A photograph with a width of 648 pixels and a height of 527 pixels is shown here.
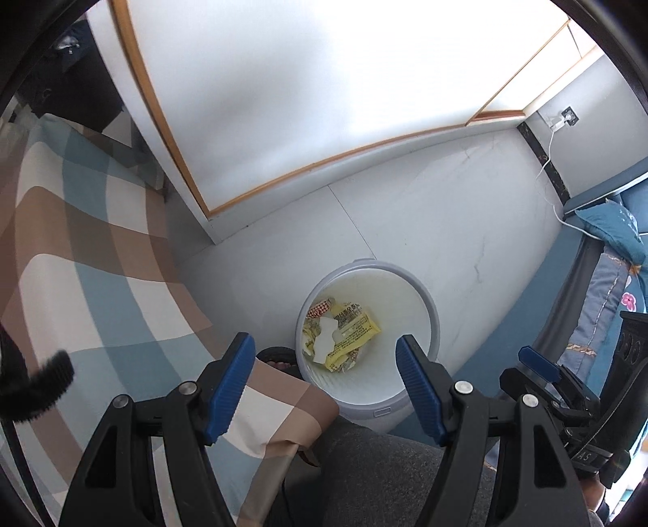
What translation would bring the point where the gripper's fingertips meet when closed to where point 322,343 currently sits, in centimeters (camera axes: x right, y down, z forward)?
(0.0, 9.3, 33.4)

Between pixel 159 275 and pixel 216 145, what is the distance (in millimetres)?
165

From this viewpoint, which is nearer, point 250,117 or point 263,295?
point 250,117

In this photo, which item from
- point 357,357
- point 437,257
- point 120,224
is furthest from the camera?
point 437,257

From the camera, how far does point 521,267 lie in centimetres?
66.6

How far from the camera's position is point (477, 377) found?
45.1 centimetres

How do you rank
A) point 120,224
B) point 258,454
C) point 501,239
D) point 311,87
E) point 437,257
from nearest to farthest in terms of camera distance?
point 258,454
point 120,224
point 311,87
point 437,257
point 501,239

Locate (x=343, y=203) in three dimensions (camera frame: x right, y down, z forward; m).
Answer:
(0.048, -0.174, 0.577)

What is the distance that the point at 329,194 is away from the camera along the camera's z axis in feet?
1.886

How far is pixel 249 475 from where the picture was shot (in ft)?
0.411

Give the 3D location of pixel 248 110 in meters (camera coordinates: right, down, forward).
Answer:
(-0.084, -0.187, 0.227)

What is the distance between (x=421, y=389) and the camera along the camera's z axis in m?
0.079

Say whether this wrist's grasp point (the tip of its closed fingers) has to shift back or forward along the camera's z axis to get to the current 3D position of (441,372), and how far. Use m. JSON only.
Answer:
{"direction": "back", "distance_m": 0.049}

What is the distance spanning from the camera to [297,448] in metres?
0.159

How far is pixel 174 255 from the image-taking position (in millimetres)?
484

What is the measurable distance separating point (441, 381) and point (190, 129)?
11.52 inches

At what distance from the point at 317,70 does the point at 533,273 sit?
93.2 centimetres

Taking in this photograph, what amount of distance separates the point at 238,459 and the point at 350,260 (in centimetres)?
46.8

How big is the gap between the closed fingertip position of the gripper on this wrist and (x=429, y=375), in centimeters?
6.4

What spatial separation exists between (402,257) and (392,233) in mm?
63

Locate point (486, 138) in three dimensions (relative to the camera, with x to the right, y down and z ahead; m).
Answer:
(0.691, -0.585, 0.767)

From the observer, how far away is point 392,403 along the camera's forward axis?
28.9 cm

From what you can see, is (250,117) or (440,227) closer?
(250,117)

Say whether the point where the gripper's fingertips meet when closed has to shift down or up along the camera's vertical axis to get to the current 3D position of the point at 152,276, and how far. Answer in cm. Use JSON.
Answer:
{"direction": "up", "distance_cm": 3.5}

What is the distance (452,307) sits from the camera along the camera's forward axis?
586 mm

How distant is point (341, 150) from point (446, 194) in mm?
391

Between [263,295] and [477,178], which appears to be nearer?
[263,295]
